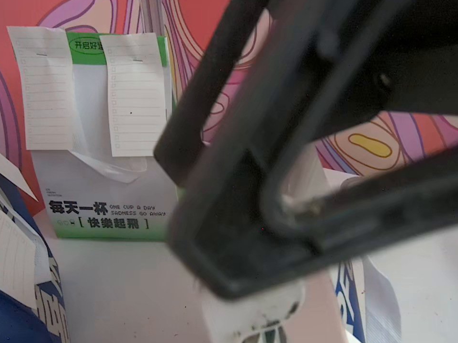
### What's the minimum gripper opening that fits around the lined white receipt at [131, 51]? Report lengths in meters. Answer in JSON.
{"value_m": 0.072}

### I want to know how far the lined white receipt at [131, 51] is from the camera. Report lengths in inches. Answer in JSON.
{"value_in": 15.8}

